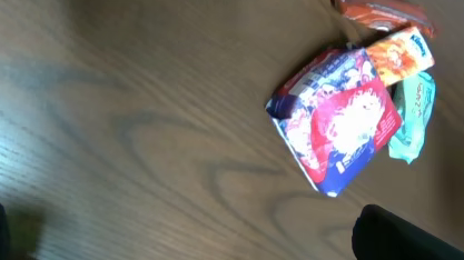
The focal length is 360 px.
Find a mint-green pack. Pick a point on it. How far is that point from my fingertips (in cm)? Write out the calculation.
Where the fingertips would meet: pixel (176, 224), depth ≈ 9.5 cm
Mint-green pack: pixel (414, 99), depth ≈ 44.2 cm
Ahead = object depth - fingertip depth = 44.2 - 9.5 = 34.7 cm
Right of the fingertips ≈ 28.9 cm
Down from the fingertips ≈ -3.0 cm
Total distance = √(ahead² + right² + down²) = √(34.7² + 28.9² + (-3.0)²) = 45.3 cm
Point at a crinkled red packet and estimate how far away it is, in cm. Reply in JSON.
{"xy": [382, 12], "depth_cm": 41.7}
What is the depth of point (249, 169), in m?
0.412
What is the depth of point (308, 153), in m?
0.378
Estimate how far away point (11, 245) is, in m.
0.328
